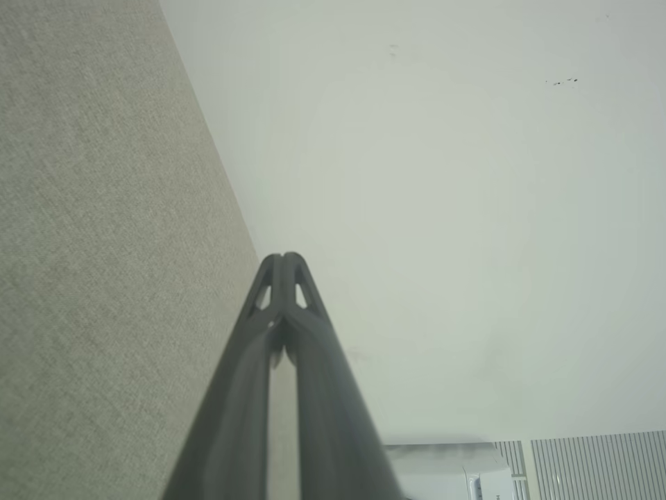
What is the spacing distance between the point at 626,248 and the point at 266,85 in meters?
0.82

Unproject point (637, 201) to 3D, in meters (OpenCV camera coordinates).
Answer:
(0.595, -0.096, 0.702)

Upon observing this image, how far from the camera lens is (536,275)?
0.81 m

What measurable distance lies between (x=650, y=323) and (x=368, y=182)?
84.1 centimetres

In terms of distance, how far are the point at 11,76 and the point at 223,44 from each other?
0.43m

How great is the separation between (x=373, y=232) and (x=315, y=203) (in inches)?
5.49

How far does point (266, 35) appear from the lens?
0.49 m

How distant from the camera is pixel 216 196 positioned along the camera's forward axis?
0.37 metres

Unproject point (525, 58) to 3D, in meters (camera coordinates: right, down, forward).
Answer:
(0.297, -0.296, 0.536)

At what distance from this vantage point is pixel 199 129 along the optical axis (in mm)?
358

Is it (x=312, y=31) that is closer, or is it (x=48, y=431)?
(x=48, y=431)

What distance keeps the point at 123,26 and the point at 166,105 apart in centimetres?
6.7

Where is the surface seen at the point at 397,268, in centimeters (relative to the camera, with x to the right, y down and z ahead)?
(14.1, 3.9, 77.3)

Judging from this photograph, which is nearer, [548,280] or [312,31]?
[312,31]

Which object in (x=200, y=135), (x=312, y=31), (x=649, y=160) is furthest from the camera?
(x=649, y=160)

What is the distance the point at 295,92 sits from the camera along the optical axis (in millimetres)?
544

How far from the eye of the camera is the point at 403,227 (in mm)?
710

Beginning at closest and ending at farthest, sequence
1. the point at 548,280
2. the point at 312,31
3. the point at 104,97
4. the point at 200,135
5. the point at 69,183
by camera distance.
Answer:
the point at 69,183 < the point at 104,97 < the point at 200,135 < the point at 312,31 < the point at 548,280

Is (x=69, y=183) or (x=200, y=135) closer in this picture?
(x=69, y=183)

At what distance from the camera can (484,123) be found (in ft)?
1.95

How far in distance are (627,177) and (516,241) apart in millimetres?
221

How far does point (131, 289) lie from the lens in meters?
0.21

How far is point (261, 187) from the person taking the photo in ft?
2.10
